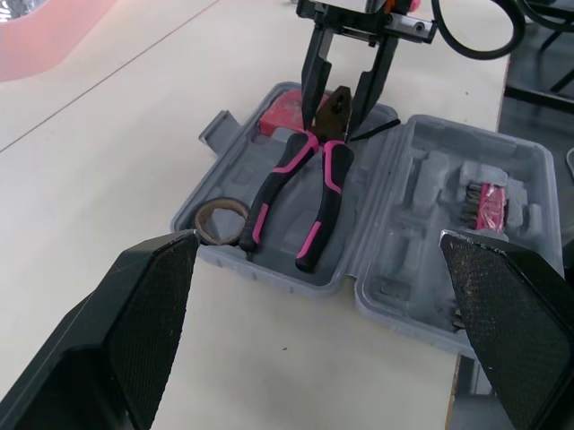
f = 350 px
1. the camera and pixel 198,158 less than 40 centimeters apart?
Yes.
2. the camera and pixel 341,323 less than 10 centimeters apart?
No.
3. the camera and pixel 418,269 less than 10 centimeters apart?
No.
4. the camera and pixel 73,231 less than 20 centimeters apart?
No.
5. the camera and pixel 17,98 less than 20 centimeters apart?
No.
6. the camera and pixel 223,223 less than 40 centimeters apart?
Yes.
